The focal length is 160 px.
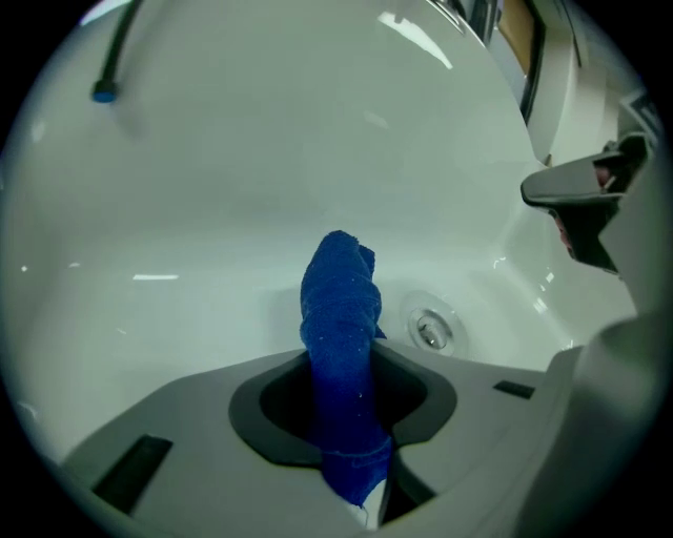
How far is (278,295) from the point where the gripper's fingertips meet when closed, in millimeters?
103

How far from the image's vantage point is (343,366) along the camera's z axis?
0.08 metres

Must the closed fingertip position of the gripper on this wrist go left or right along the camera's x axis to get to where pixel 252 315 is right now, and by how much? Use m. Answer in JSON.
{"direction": "left", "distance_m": 0.100}

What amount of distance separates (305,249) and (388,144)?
15.0cm

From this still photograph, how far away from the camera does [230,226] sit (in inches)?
5.34

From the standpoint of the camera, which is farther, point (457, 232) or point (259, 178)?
point (457, 232)

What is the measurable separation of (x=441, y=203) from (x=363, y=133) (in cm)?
16.7

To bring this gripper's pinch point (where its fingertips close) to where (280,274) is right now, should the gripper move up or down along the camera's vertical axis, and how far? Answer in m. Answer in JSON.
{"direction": "up", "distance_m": 0.045}

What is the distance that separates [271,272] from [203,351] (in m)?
0.12

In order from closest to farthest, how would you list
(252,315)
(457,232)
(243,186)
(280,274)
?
(243,186)
(252,315)
(280,274)
(457,232)

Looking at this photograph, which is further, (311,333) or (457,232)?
(457,232)

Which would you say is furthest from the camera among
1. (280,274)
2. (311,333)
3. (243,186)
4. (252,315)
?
(280,274)

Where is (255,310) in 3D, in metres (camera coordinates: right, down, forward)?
(-0.091, 0.047, 0.159)

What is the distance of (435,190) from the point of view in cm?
19.8

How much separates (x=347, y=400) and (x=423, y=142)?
256 mm

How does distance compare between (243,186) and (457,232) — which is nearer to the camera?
(243,186)

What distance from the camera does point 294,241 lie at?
0.17m

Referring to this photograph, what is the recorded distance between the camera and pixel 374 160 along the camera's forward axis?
5.80 inches

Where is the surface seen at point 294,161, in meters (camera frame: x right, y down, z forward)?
(-0.039, -0.096, 0.124)

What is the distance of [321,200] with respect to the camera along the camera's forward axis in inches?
6.10

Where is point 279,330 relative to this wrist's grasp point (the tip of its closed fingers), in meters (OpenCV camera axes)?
(-0.071, 0.014, 0.048)

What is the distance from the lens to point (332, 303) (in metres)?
0.10

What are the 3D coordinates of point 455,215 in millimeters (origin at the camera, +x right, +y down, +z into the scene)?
(217, -96, 247)

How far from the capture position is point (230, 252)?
15.1 cm

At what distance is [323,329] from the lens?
8.9 centimetres

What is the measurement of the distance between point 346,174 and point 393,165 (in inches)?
2.35

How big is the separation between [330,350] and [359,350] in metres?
0.02
